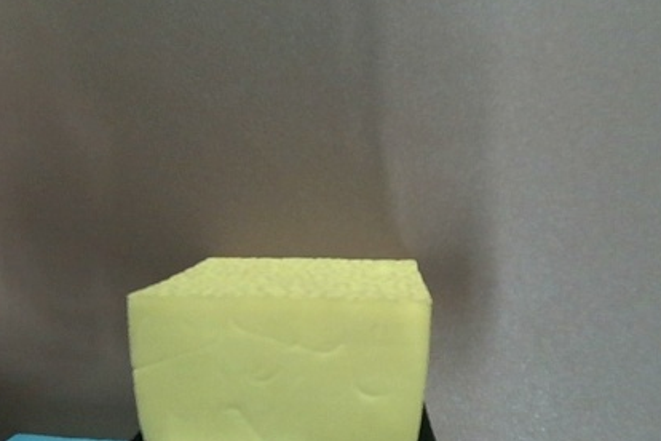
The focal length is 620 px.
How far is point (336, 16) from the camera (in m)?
0.170
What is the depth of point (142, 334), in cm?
11.8
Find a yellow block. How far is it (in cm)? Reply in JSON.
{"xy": [280, 368], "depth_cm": 11.7}
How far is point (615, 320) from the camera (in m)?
0.171
